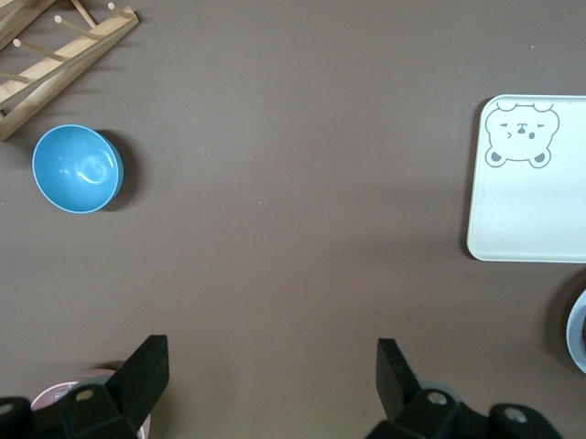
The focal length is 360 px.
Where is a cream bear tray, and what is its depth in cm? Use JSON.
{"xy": [527, 209], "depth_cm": 58.2}
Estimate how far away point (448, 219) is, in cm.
59.0
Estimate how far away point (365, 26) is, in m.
0.540
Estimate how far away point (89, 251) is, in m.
0.616
